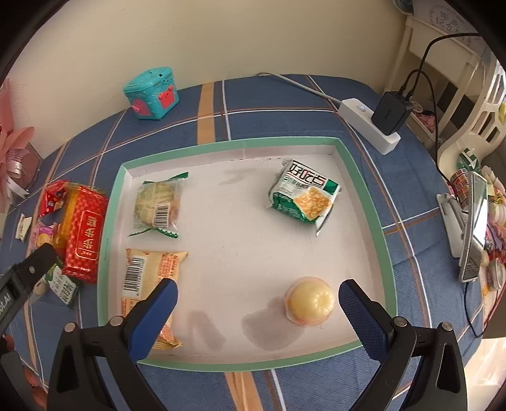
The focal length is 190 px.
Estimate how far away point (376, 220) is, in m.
0.173
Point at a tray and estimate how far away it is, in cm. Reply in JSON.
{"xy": [248, 251], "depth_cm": 18.9}
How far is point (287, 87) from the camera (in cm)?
31.8
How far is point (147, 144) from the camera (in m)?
0.254
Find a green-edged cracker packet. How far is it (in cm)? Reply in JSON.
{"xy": [301, 193], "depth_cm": 18.2}
